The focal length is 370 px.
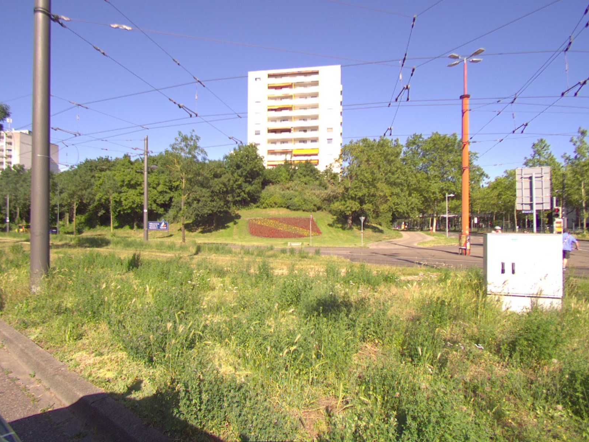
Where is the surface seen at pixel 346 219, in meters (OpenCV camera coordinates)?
(7.27, -0.23, 52.65)

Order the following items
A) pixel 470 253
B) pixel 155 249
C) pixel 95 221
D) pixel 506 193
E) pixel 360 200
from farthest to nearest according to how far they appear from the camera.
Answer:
pixel 506 193
pixel 95 221
pixel 360 200
pixel 470 253
pixel 155 249

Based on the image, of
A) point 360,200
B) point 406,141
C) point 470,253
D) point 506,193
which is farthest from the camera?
point 406,141

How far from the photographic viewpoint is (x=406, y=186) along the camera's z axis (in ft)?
234

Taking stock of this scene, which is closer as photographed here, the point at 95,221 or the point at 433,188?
the point at 95,221

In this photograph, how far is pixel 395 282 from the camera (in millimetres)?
9685

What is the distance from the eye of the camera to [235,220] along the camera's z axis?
50.3 m

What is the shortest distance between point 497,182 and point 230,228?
2028 inches

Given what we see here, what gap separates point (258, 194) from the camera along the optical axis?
184ft

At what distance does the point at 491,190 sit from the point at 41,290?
283ft

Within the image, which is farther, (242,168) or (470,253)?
(242,168)

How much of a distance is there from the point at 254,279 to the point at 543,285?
6.52m

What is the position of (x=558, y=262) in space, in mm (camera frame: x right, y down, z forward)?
(4494, 693, 6602)

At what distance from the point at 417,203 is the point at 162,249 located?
5843 cm

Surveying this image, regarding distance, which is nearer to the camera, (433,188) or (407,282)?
(407,282)

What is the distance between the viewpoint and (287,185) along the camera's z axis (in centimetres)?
5876

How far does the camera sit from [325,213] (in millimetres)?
54205

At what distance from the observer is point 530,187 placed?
100 ft

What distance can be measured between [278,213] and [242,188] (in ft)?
20.6

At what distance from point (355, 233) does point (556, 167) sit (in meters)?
32.4

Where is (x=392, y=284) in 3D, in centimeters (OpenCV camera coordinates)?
(248, 157, 951)

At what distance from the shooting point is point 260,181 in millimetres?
53472

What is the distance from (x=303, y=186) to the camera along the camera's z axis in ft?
183
